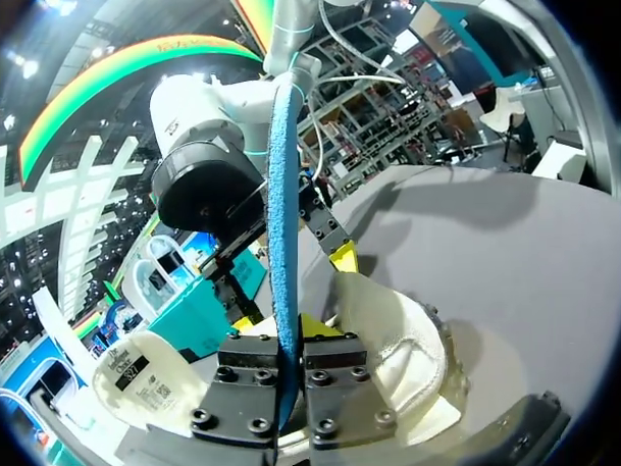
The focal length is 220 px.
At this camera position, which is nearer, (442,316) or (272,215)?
(272,215)

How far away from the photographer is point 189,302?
36.6cm

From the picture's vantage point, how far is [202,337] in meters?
0.387

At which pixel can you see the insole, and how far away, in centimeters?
(283, 196), 7.6 centimeters

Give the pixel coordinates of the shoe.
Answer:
(401, 348)

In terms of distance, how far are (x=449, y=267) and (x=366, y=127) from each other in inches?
87.15

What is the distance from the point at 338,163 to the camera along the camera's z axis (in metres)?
2.272

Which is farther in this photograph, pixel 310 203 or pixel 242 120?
pixel 242 120

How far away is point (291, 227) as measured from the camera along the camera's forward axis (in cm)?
7.8

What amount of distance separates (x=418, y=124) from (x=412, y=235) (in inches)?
92.21

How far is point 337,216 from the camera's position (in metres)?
0.747

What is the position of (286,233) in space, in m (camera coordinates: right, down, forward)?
(-0.009, 0.000, 0.077)

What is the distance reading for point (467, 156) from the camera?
2008mm

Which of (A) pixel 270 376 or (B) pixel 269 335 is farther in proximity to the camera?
(B) pixel 269 335

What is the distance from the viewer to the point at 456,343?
12.8 cm

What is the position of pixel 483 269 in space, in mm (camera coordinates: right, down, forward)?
(174, 36, 162)

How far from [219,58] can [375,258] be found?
213.69 inches

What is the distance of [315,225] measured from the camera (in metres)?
0.163

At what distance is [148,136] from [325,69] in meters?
4.666
